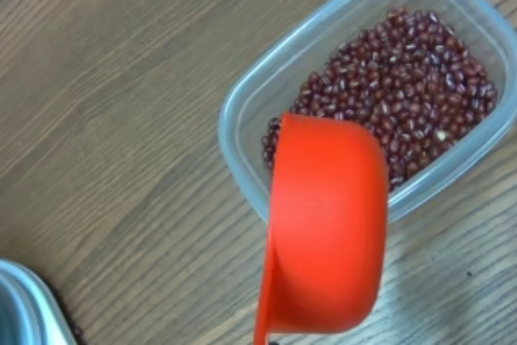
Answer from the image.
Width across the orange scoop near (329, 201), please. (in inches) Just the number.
1.1
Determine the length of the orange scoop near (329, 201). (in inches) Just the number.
2.1
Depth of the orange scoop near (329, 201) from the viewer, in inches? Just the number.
4.7
